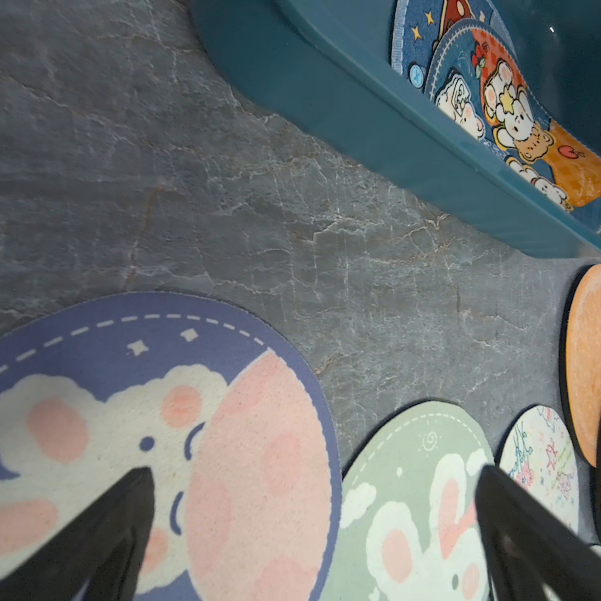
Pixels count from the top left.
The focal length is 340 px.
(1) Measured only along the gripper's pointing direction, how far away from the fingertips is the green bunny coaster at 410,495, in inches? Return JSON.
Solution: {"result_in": 3}
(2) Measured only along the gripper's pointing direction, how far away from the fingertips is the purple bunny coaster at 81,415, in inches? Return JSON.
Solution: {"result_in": 1}
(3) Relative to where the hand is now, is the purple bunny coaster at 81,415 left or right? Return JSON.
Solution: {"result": "left"}
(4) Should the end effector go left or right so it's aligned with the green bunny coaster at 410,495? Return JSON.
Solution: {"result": "right"}
